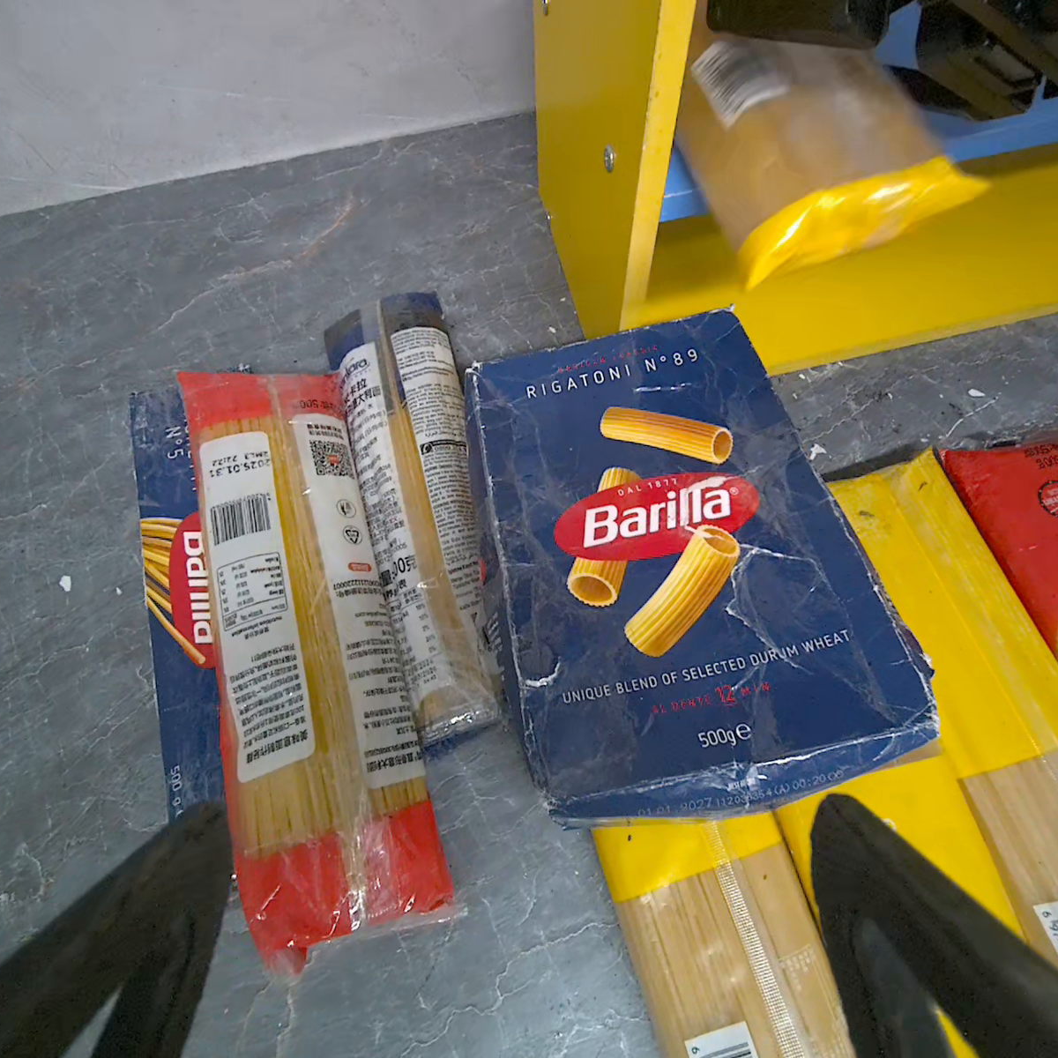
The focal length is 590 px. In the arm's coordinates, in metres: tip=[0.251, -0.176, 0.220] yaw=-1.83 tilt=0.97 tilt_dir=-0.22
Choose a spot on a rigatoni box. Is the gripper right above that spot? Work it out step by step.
Rigatoni box: at (675, 567)
Going straight down, the gripper lands at: (541, 848)
Error right in the picture ~ 0.060 m
Error up in the picture ~ 0.094 m
Picture right, in the arm's axes = (cos(yaw), sin(yaw)) = (cos(-1.83), sin(-1.83)) = (-0.256, -0.967)
Picture up, in the arm's axes = (-sin(yaw), cos(yaw)) = (0.967, -0.256)
Move = error right * picture right + error up * picture up = 0.060 * (-0.256, -0.967) + 0.094 * (0.967, -0.256) = (0.076, -0.082) m
Goal = tip + move = (0.251, -0.176) + (0.076, -0.082) = (0.327, -0.258) m
Distance to move = sqrt(0.076**2 + (-0.082)**2) = 0.112 m
Lined up (within 0.02 m)? 0.112 >= 0.02, so no
